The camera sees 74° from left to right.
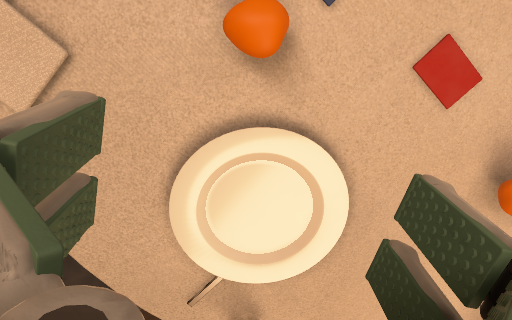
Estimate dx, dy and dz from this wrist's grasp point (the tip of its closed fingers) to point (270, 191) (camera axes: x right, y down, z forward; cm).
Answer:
(2.7, 4.2, 47.0)

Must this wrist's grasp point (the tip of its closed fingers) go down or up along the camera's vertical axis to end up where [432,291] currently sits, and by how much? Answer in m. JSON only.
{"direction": "down", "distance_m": 0.029}

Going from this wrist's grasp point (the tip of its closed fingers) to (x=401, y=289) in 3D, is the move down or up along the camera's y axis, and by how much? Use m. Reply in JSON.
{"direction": "down", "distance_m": 0.031}

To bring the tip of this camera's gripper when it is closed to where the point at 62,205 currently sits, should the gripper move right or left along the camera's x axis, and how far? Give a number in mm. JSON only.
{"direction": "left", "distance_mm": 57}

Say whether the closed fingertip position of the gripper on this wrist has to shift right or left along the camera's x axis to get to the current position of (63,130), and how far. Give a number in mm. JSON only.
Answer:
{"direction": "left", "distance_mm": 49}

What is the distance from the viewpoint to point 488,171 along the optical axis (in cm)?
61.3

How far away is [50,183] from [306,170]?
0.51 m

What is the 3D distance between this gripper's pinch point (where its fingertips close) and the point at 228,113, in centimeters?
42.8

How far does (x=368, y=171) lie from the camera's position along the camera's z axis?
1.968ft

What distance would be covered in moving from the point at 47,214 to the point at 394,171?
59.2 cm

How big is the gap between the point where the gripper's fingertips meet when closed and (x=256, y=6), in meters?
0.35

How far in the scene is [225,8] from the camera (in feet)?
1.59

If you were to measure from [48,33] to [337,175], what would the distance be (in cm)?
49.5

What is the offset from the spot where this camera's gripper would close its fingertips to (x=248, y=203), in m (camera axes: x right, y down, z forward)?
(-0.012, 0.064, 0.477)

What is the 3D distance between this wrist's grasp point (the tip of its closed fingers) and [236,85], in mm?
422

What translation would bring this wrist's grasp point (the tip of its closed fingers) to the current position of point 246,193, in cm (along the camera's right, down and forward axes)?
(-1.5, 4.5, 46.9)

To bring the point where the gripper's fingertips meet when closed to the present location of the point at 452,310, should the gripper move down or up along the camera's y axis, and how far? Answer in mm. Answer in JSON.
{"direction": "down", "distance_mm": 33}

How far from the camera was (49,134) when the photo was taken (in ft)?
0.27

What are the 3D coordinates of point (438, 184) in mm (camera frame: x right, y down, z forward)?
(63, 8, 117)

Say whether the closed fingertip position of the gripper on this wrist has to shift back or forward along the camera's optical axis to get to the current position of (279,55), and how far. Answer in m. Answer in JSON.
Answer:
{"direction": "forward", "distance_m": 0.386}
